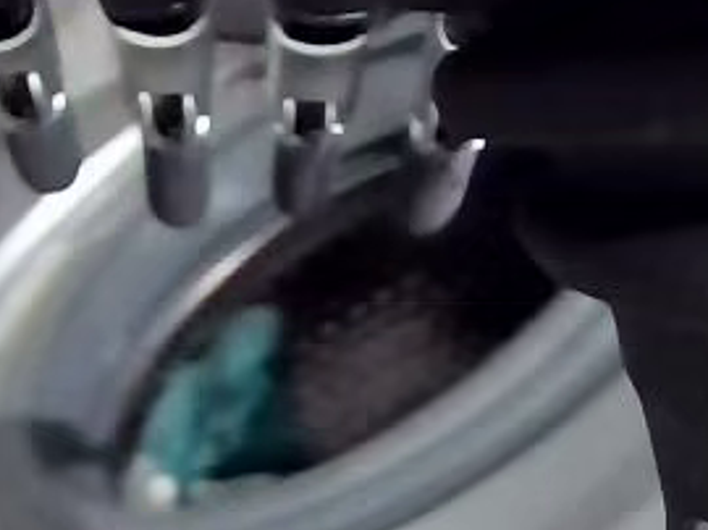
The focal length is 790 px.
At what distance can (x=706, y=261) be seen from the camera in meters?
0.053

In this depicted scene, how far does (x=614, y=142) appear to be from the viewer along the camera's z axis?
5.6 centimetres

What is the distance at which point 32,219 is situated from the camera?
1.774 feet

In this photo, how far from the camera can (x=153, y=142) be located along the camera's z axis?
0.586ft

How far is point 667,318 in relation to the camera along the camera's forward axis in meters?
0.058

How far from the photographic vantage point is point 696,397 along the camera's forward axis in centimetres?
6.2

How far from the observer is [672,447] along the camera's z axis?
0.217 ft

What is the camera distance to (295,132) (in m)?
0.176
